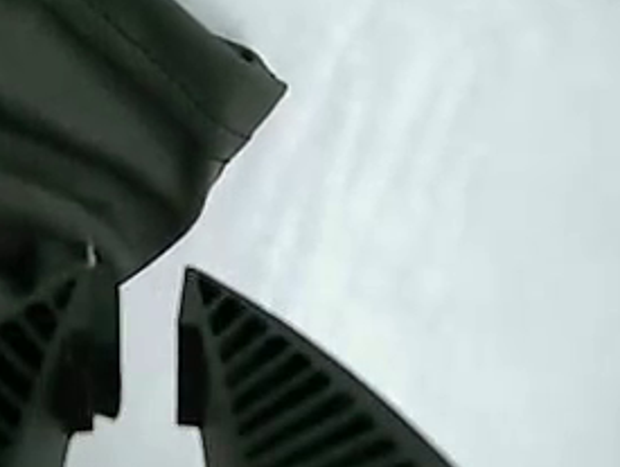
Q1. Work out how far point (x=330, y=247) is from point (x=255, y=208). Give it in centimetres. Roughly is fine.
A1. approx. 2 centimetres

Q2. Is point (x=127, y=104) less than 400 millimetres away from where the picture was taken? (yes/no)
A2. yes

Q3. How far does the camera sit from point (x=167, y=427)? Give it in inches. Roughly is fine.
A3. approx. 9 inches

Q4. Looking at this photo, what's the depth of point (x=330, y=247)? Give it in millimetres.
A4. approx. 220 millimetres

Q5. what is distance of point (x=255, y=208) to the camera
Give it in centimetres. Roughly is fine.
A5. approx. 21 centimetres

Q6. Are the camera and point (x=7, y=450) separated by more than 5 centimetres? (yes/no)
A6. yes

